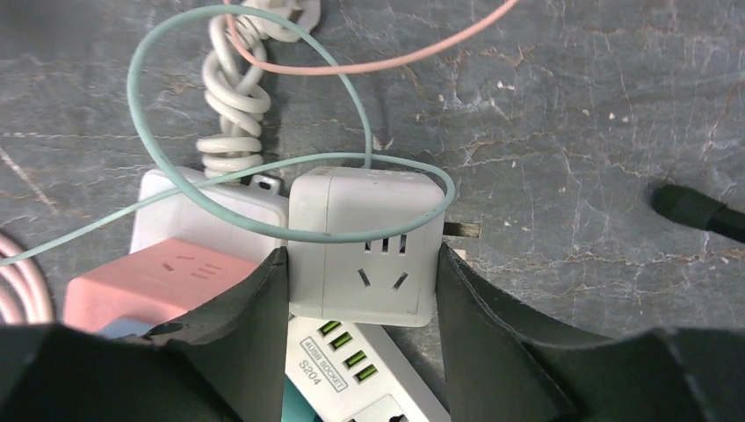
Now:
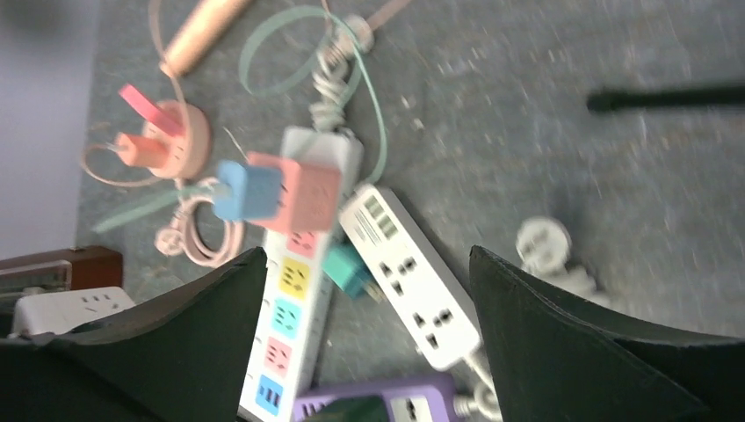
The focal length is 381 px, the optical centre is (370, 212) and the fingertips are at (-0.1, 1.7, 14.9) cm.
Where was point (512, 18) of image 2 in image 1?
[564, 39]
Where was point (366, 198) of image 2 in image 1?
[323, 322]
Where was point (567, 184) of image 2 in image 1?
[603, 297]
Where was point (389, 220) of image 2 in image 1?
[364, 356]
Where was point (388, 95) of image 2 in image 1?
[345, 126]
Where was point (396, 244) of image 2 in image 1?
[375, 393]
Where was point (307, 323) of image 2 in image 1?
out of view
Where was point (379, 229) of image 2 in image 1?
[347, 370]
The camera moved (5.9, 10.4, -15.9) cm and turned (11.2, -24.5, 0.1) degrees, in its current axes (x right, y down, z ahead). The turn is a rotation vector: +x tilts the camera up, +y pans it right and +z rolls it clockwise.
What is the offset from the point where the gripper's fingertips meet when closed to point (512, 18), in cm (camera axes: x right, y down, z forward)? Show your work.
Match in image 1: (564, 39)
Lens distortion: small
Corrected for the turn = (564, 39) rotated by (-11.2, 24.5, -0.1) degrees = (814, 73)
Shift in x = 814 - 512 = 302 px
Pixels from centre = 814 - 370 = 444 px
Depth = (focal length * move right - pixels from centre * move ahead) / shift = (381 * 5.9 - 444 * (-15.9)) / 302 = (2247.9 - (-7059.6)) / 302 = 9307.5 / 302 = 30.8 cm
Right of the camera ≈ 11.6 cm
Down from the camera ≈ -15.9 cm
From the fingertips = (right, down, depth) - fingertips = (11.6, -15.9, 30.8) - (-0.1, 1.7, 14.9) = (11.7, -17.6, 15.9) cm
Between the fingers? no
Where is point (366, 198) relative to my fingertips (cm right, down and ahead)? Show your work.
Match in image 1: (323, 322)
Lens distortion: small
Corrected for the turn = (323, 322) rotated by (-11.2, 24.5, -0.1) degrees = (494, 417)
Shift in y = 417 - 198 = 219 px
Pixels from centre = 417 - 212 = 205 px
Depth = (focal length * move down - pixels from centre * move ahead) / shift = (381 * 10.4 - 205 * (-15.9)) / 219 = (3962.4 - (-3259.5)) / 219 = 7221.9 / 219 = 33.0 cm
Right of the camera = (x - centre x) * depth / focal length = (366 - 370) * 33.0 / 381 = -0.3 cm
Down from the camera = (y - centre y) * depth / focal length = (198 - 212) * 33.0 / 381 = -1.2 cm
From the fingertips = (right, down, depth) - fingertips = (-0.3, -1.2, 33.0) - (-0.1, 1.7, 14.9) = (-0.2, -2.9, 18.1) cm
Between the fingers? no
